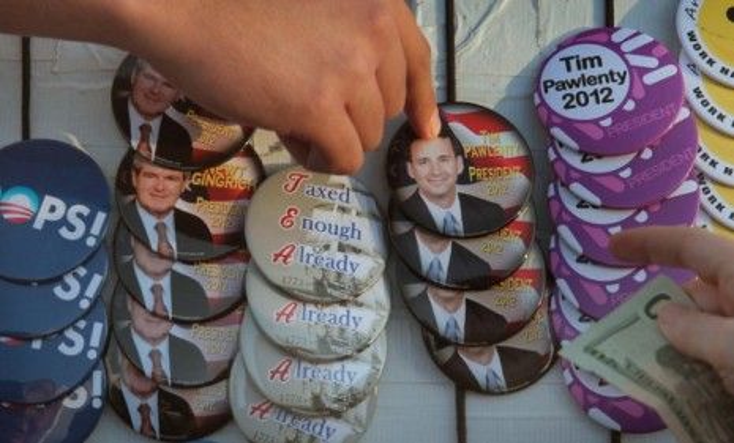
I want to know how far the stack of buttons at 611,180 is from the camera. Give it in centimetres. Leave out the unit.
63.4
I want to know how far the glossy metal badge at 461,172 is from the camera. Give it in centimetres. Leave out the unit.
63.7
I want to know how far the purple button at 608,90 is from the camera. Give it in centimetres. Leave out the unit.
63.9
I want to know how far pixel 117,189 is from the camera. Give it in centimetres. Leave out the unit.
63.3
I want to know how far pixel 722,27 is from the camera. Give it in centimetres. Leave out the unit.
65.3
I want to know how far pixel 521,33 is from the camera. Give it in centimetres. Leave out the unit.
65.9
